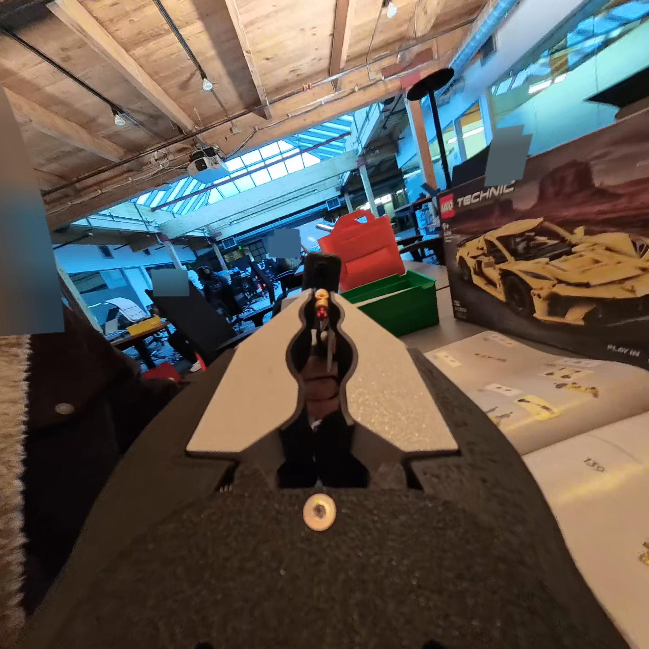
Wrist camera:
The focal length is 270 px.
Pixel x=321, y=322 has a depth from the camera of 0.21 metres.
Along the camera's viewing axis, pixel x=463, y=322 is 0.57 metres out.
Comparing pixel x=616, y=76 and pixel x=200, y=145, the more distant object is pixel x=200, y=145.
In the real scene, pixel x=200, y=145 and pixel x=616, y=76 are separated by 5.50 metres, point to point.
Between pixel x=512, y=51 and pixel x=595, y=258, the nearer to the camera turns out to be pixel x=595, y=258.
